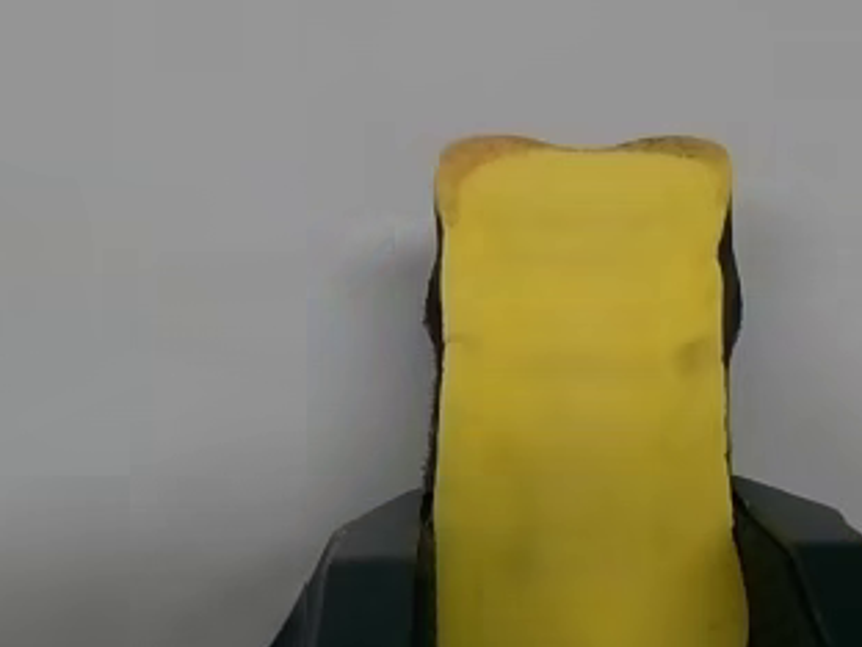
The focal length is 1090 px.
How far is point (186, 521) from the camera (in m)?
0.124
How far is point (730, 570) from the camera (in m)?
0.088
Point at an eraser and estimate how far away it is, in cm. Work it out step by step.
Pixel: (587, 449)
Edges: (437, 429), (728, 429)
Size in pixels = 728 - 437 = 291 px
True size ~ 2.5 cm
Distance from the camera = focal length * true size / size in pixels = 1090 * 2.5 / 291 = 9.4 cm
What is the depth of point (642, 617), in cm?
8.6
